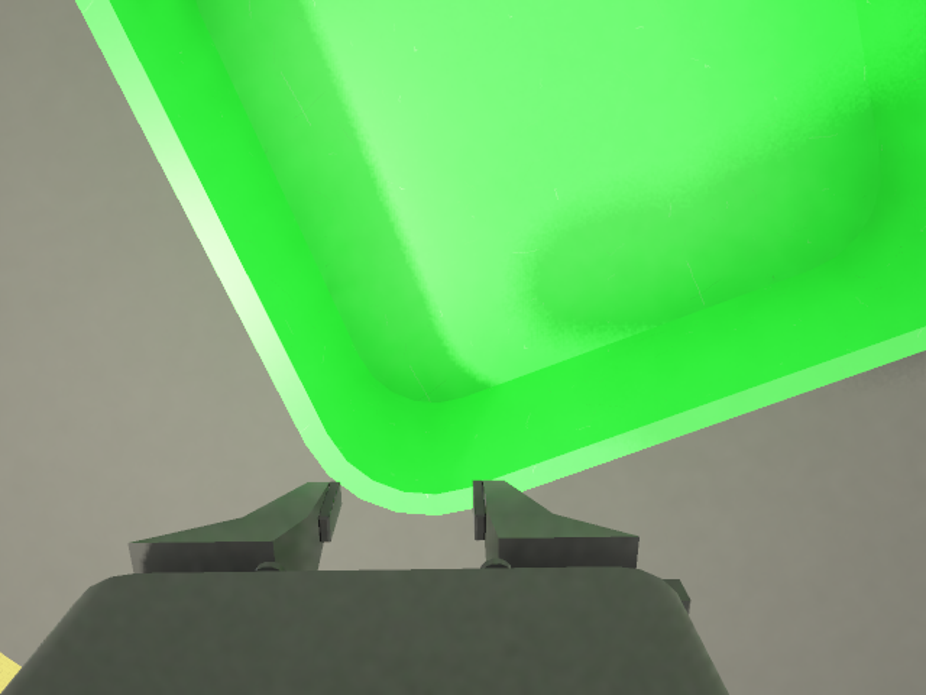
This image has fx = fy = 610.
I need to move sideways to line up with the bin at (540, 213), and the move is 47 mm right.
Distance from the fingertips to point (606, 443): 78 mm.
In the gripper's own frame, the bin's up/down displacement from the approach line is 52 mm up.
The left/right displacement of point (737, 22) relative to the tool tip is 118 mm right.
